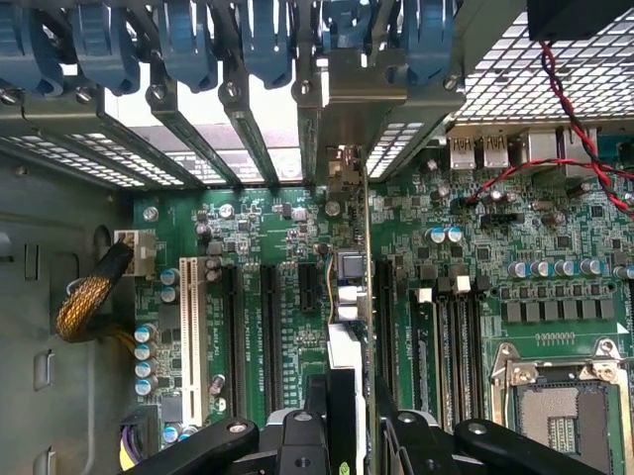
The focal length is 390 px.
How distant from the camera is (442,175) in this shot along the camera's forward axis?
21.8cm

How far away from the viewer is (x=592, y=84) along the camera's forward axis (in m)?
0.146

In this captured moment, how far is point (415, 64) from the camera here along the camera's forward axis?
0.100 meters

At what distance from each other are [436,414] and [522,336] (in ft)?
0.210

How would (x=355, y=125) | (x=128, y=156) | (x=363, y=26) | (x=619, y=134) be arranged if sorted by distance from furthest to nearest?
(x=619, y=134), (x=128, y=156), (x=355, y=125), (x=363, y=26)

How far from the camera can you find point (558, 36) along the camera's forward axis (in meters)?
0.091

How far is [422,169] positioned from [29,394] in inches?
8.12

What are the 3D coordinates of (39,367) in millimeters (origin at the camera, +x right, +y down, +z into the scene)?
(-107, 49, 149)

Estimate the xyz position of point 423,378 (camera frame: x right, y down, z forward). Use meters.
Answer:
(0.058, 0.074, 0.212)

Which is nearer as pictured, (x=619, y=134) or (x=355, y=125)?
(x=355, y=125)

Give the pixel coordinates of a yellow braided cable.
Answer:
(84, 308)

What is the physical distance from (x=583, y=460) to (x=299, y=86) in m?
0.243

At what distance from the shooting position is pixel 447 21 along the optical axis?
9.3cm

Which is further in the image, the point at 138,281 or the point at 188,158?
the point at 138,281

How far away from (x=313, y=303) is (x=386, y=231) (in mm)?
57

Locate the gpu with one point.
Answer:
(349,287)

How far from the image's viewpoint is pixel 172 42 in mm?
94

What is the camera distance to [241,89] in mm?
108

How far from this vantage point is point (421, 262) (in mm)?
216
